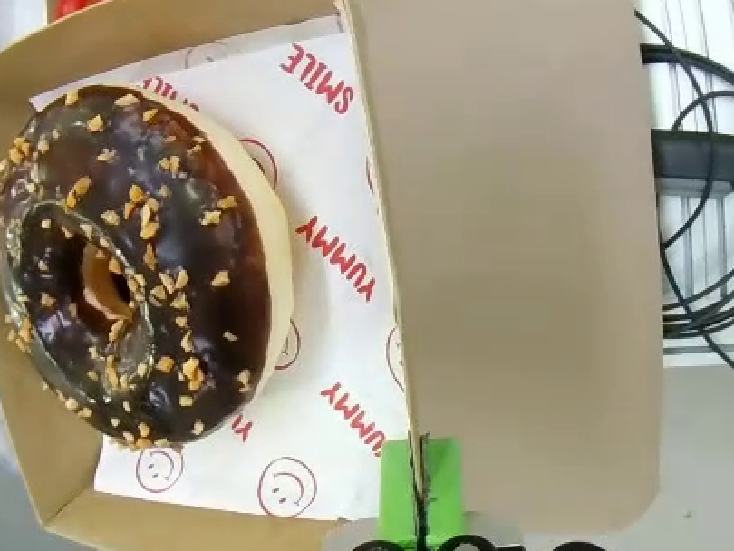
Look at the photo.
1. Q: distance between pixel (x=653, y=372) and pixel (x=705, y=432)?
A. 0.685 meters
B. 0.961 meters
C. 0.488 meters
B
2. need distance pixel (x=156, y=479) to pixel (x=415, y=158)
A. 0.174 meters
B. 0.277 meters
B
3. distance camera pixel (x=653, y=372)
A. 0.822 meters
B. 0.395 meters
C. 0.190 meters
B
